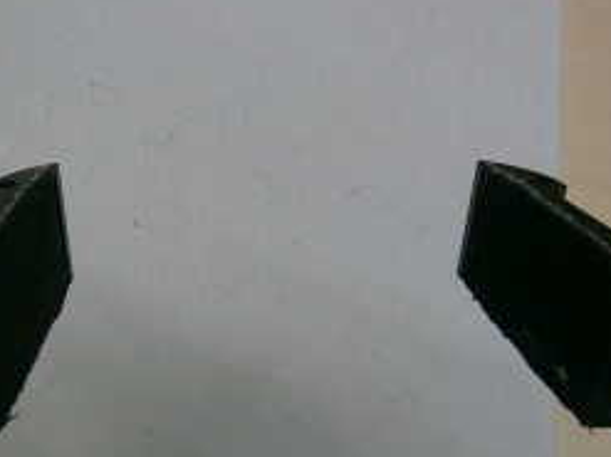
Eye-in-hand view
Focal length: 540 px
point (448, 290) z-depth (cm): 17.8
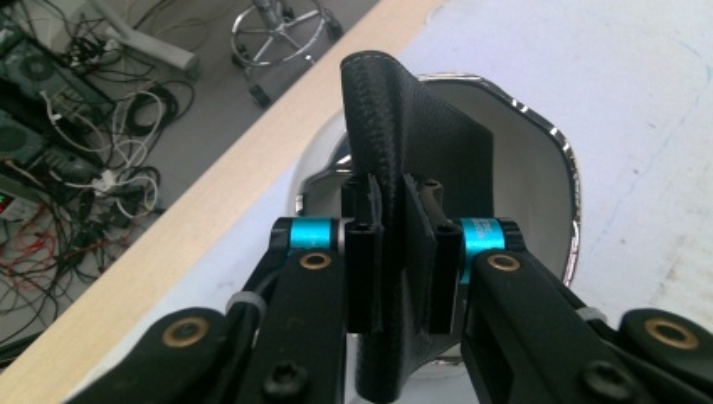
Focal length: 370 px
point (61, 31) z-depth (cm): 149.0
